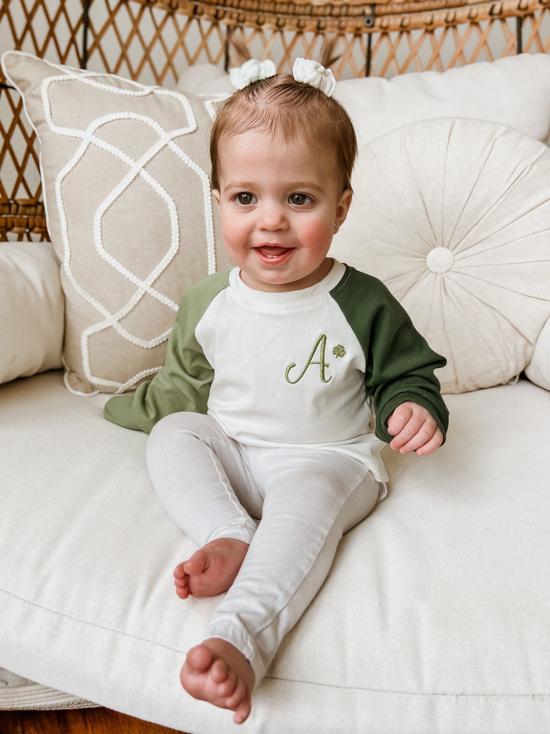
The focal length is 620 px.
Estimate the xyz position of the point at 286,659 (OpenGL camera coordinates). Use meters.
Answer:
(0.01, -0.26, -0.56)

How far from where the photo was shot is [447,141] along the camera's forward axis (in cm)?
106

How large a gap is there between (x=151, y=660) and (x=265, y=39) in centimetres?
152

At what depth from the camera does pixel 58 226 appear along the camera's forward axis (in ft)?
3.31

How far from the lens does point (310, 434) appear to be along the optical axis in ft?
2.66

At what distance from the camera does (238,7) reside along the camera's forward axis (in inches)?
59.9

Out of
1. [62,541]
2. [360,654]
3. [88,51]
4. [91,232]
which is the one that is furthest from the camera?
[88,51]

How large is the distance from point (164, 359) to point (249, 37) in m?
1.01

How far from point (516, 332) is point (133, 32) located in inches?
44.9

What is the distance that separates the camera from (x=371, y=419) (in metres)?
0.88

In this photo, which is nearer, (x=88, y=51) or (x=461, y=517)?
(x=461, y=517)

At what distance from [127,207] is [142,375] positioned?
274 millimetres

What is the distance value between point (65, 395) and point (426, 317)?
626 millimetres

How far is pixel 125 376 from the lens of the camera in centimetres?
104

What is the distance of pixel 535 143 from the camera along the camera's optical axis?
1.07 metres

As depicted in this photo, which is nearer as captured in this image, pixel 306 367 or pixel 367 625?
pixel 367 625

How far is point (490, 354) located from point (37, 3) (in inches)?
47.4

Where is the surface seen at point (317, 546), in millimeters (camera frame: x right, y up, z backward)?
(44, -184, -638)

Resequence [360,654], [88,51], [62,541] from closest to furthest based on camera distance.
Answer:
[360,654] → [62,541] → [88,51]

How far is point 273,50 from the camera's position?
1.72m

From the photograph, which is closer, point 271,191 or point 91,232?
point 271,191

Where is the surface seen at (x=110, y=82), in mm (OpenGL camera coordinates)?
(-275, 476, -1042)

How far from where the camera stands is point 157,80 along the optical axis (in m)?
1.56
